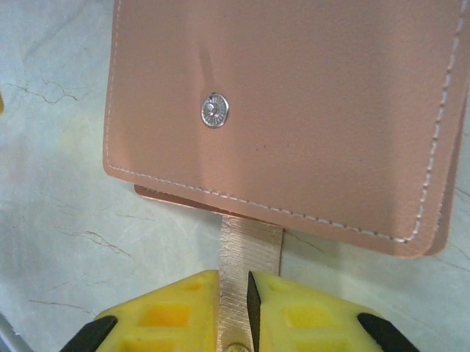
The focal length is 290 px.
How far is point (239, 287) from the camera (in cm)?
9.7
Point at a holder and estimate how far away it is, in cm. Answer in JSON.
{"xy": [294, 110], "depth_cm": 6.6}
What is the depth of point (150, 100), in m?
0.090
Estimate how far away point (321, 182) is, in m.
0.063
